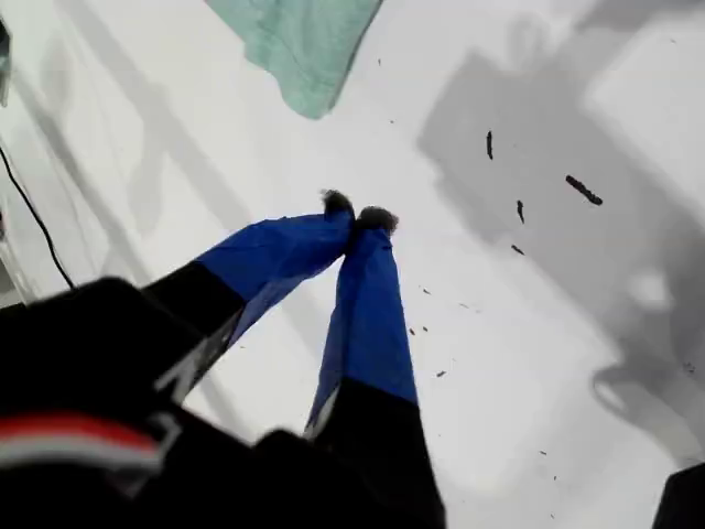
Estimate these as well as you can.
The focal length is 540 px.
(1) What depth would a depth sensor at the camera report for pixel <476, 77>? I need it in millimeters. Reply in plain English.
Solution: That's 213 millimetres.
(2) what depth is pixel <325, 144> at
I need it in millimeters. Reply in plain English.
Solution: 269 millimetres from the camera.
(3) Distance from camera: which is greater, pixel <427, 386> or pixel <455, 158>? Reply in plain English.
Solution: Pixel <427, 386> is further.
